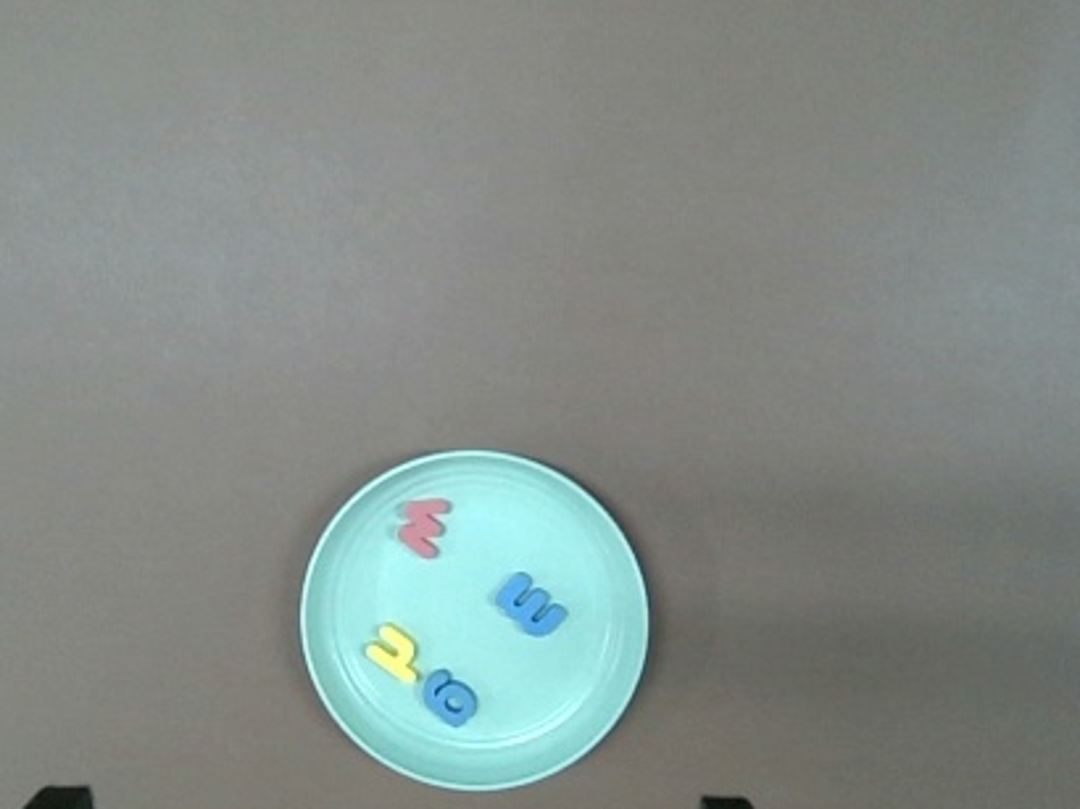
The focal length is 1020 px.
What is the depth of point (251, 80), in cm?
58.1
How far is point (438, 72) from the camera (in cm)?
57.5
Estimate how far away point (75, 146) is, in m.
0.591
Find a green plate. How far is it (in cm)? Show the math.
Location: (475, 604)
Opposite edges: (301, 620), (646, 620)
Apparent span = 646 - 301 = 345 px
True span ~ 19.8 cm
Depth = focal length * true span / apparent span = 1020 * 19.8 / 345 = 58.5 cm
